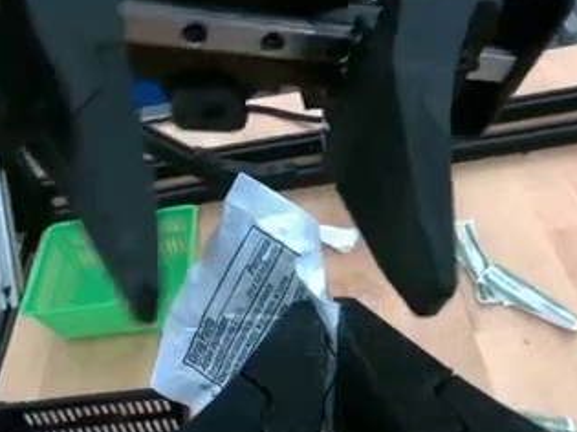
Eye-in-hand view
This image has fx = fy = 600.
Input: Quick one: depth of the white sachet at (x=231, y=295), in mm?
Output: 116 mm
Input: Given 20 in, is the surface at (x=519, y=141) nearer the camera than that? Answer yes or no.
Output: no
